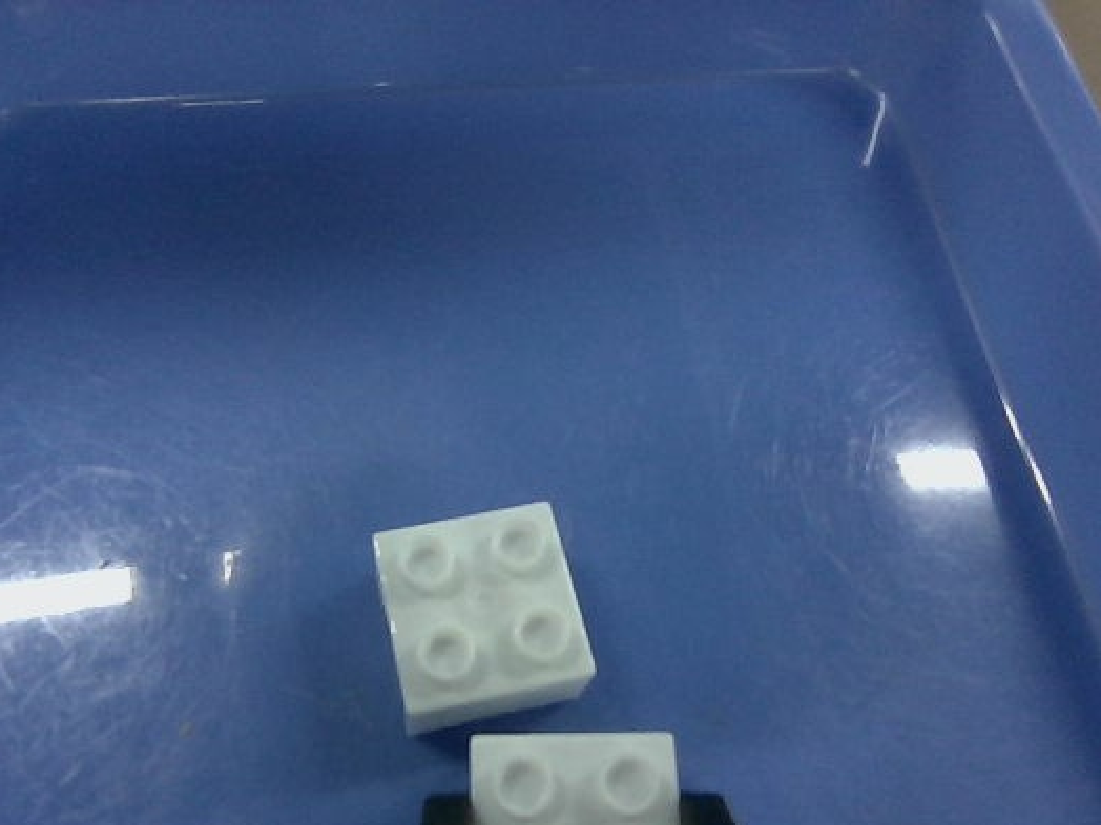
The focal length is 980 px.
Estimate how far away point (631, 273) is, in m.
0.220
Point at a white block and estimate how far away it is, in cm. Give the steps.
Location: (478, 588)
Endpoints: (466, 518), (503, 712)
Apparent span = √((503 − 466)² + (712 − 518)²) = 197 px
Physical span ≈ 3.4 cm
Depth = focal length × physical span / apparent span = 980 × 3.4 / 197 = 16.9 cm
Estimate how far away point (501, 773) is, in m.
0.151
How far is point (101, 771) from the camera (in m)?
0.170
